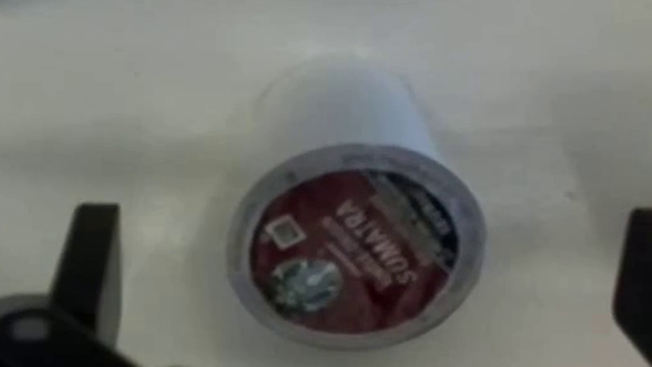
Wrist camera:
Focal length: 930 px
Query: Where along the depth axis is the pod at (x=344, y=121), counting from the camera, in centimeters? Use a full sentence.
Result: The camera is separated from the pod at (x=344, y=121) by 17.8 centimeters.
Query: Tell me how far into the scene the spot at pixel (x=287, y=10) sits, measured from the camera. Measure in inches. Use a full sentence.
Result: The estimated depth of the spot at pixel (x=287, y=10) from the camera is 7.8 inches.
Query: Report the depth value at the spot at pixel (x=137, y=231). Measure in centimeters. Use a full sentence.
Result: Looking through the camera, the spot at pixel (x=137, y=231) is about 23.3 centimeters away.
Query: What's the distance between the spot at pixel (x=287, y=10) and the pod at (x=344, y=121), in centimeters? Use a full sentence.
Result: The direct distance between the spot at pixel (x=287, y=10) and the pod at (x=344, y=121) works out to 3.5 centimeters.
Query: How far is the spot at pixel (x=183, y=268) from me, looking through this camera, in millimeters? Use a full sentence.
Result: From the lens, the spot at pixel (x=183, y=268) is about 242 millimeters away.
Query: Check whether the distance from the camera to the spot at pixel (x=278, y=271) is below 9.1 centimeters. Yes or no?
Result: No.
